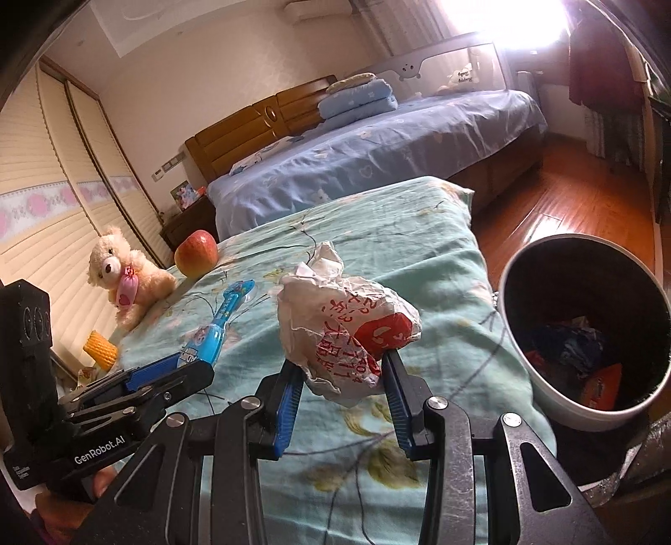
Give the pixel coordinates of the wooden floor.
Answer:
[558,210]

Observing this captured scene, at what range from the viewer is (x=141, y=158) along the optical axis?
1.703 m

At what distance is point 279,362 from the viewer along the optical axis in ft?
0.687

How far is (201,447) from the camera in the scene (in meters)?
0.058

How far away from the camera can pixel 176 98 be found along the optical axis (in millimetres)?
1621

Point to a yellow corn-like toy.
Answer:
(101, 348)

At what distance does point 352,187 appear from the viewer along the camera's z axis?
24.25 inches

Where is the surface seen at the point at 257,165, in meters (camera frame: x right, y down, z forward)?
(-0.588, -0.866, 1.619)

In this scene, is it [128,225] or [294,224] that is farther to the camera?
[128,225]

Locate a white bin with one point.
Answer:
(587, 331)

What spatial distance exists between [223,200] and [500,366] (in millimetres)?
783

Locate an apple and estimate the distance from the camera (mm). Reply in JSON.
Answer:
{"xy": [196, 254], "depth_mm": 408}

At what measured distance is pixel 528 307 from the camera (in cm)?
22.0

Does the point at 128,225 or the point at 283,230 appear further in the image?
the point at 128,225

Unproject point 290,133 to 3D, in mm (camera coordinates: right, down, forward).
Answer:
(-508, -1573, 2260)

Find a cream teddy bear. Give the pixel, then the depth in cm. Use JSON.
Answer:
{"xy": [122, 273], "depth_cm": 39.1}

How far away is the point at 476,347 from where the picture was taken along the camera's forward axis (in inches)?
5.62

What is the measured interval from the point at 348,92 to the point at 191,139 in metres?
1.551

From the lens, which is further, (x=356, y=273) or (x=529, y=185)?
(x=529, y=185)

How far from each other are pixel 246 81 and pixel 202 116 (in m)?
0.578

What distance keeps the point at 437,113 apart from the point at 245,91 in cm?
225.3

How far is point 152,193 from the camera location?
190.2 cm
